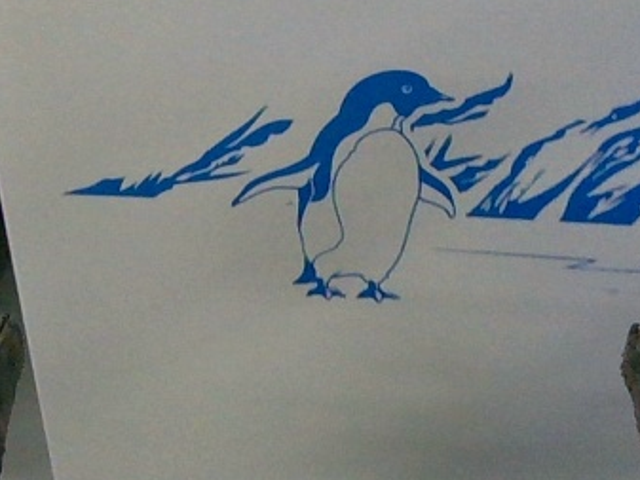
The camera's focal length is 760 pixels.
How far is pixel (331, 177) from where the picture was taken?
~33.6 centimeters
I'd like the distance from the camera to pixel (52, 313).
~38.6 centimeters
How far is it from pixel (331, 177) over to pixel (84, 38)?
~12.1 centimeters
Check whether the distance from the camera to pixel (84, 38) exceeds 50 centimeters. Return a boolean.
false
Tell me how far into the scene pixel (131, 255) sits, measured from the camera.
~36.3 centimeters
